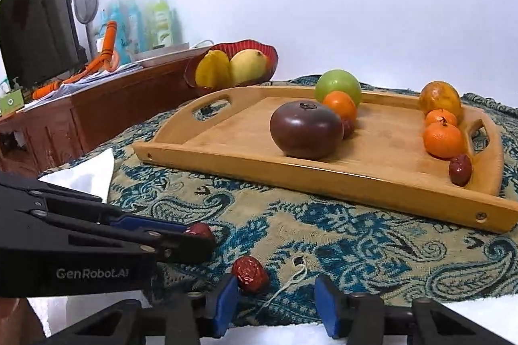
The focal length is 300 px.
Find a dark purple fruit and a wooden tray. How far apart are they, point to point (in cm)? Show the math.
Dark purple fruit: at (307, 131), depth ~ 24.4 cm
Wooden tray: at (398, 185), depth ~ 19.2 cm
Gap in the image plane ~ 7.6 cm
Depth gap = 24.4 - 19.2 = 5.2 cm
Straight-line distance = sqrt(gap in the image plane**2 + depth gap**2) = sqrt(7.6**2 + 5.2**2) = 9.2 cm
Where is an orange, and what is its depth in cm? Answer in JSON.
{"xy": [336, 100], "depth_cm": 30.5}
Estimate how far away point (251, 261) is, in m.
0.18
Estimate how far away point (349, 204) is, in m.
0.23
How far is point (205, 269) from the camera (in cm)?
19.8
